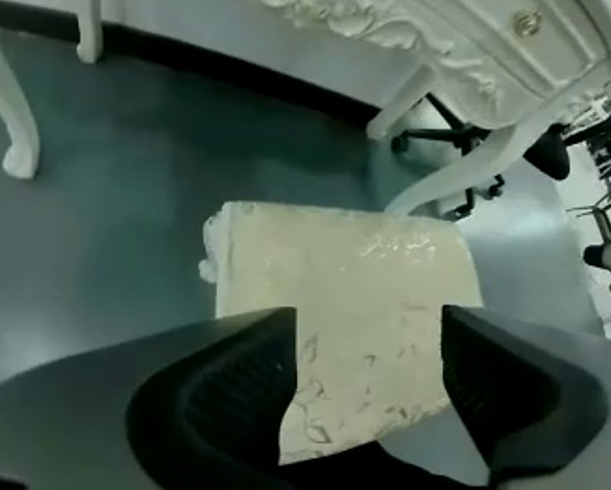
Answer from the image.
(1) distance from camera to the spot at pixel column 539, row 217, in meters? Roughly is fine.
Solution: About 1.28 meters.
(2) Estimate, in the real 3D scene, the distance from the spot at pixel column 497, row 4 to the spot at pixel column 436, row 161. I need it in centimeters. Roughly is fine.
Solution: About 96 centimeters.
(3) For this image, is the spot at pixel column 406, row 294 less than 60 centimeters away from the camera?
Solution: Yes.
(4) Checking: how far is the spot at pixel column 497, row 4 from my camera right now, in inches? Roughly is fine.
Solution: About 7 inches.
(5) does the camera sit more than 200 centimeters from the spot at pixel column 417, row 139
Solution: No.
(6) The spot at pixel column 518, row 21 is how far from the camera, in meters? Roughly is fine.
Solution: About 0.19 meters.
